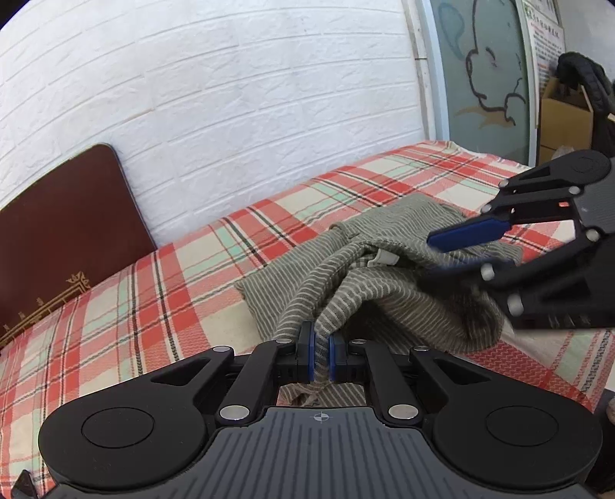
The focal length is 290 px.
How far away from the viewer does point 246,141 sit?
21.55 inches

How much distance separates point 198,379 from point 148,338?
300 mm

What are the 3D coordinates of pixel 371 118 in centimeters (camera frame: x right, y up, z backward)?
(13.7, 36.2, -67.4)

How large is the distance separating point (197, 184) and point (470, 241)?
20.34 inches

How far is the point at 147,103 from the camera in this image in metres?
0.408

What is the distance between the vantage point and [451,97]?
2.482ft

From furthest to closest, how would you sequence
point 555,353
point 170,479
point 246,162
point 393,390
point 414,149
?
point 414,149 → point 246,162 → point 555,353 → point 393,390 → point 170,479

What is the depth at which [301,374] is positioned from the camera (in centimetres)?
10.1

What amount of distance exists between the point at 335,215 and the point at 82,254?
0.500m

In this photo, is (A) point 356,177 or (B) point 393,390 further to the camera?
(A) point 356,177

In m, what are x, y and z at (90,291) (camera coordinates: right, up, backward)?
(-0.450, -0.065, -0.434)

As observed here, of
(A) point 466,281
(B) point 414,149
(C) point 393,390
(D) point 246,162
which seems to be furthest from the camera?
(B) point 414,149

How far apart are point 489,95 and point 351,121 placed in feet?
2.286

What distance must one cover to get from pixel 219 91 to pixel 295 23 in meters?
0.236

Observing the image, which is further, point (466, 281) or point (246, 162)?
point (246, 162)

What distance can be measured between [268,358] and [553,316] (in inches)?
4.63

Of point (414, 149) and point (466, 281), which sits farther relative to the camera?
point (414, 149)

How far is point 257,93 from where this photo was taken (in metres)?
0.513

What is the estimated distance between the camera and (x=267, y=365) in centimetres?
8.3

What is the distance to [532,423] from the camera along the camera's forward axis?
0.043 m

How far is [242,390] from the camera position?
0.069m

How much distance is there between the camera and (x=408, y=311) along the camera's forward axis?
0.160 meters

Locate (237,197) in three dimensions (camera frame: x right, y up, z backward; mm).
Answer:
(-172, 131, -587)
